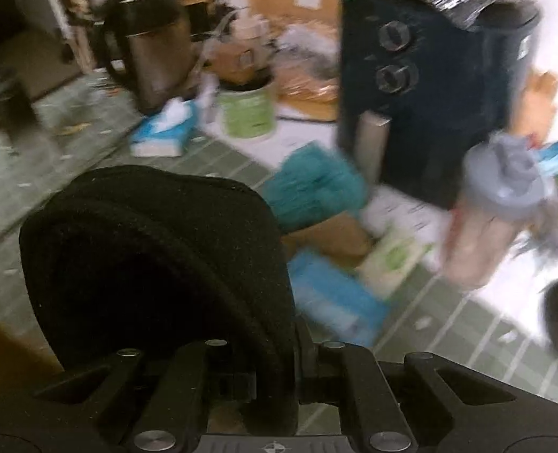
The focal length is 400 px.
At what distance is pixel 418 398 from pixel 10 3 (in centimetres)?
475.1

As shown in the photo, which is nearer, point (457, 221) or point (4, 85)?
point (457, 221)

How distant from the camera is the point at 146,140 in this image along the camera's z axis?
0.620 m

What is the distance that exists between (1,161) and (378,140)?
742 mm

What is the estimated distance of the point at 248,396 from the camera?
0.098m

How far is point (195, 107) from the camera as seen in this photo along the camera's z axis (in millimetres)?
670

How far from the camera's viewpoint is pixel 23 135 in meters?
0.587

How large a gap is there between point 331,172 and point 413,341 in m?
0.205

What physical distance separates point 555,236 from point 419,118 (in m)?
0.229

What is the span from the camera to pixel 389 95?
426 mm

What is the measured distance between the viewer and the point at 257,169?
1.953ft

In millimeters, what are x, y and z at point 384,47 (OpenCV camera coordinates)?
(115, -194, 394)

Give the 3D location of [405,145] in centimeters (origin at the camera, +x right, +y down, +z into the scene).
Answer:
(15.2, -9.8, 45.9)

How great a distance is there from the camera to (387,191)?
1.784ft

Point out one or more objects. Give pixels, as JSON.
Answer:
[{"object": "cap", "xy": [156, 266]}]

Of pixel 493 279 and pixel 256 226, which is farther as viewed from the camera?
pixel 493 279

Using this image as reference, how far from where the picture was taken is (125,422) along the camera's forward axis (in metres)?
0.071

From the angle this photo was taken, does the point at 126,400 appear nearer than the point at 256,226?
Yes
